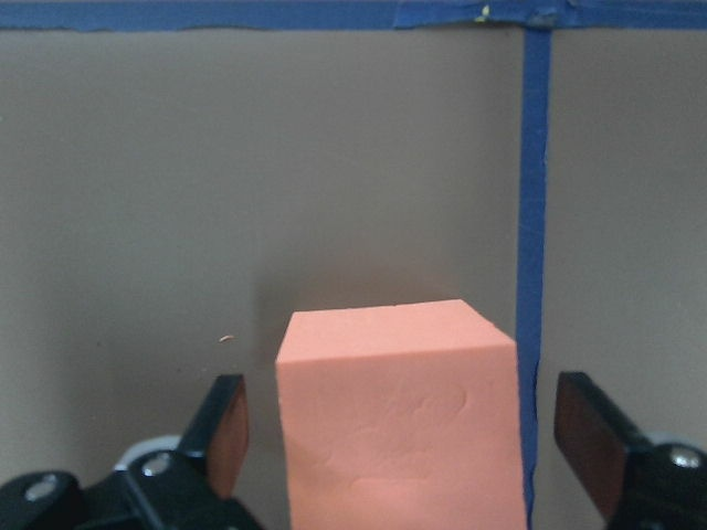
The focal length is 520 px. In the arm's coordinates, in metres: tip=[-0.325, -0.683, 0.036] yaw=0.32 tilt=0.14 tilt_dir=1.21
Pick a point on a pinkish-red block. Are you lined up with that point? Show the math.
Pinkish-red block: pixel (399, 394)
Spot straight below the gripper: (399, 388)
Offset right in the image ≈ -0.004 m
Offset up in the image ≈ 0.009 m
Image right, in the arm's axes = (cos(yaw), sin(yaw)) = (cos(0.32), sin(0.32)) = (0.949, 0.315)
Image up, in the arm's axes = (-sin(yaw), cos(yaw)) = (-0.315, 0.949)
Move = offset right × image right + offset up × image up = -0.004 × (0.949, 0.315) + 0.009 × (-0.315, 0.949) = (-0.007, 0.007) m
Goal = tip + move = (-0.325, -0.683) + (-0.007, 0.007) = (-0.332, -0.676) m
Length of the move = √((-0.007)² + 0.007²) = 0.010 m
Lined up (within 0.02 m)? 0.010 < 0.02, so yes
